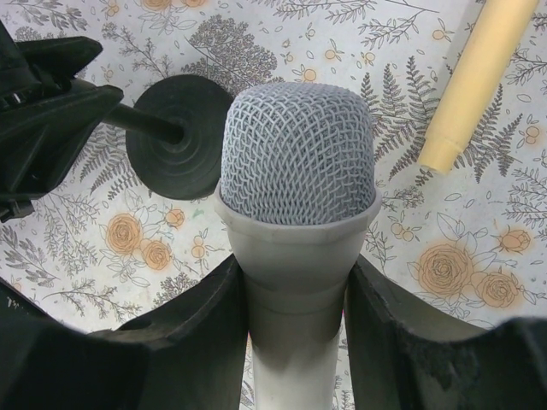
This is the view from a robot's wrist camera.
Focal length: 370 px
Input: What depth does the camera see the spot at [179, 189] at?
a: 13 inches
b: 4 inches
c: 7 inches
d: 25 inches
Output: a
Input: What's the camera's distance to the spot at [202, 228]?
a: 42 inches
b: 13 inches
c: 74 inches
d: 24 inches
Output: b
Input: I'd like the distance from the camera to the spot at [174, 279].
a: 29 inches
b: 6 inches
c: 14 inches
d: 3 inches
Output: c
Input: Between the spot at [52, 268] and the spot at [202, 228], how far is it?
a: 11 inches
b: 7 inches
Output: b
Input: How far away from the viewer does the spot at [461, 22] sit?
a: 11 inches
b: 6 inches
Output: a
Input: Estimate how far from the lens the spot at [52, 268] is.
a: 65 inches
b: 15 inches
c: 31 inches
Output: b
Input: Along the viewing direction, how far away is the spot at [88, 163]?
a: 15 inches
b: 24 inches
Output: a
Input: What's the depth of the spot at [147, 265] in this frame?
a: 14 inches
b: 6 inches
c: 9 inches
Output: a
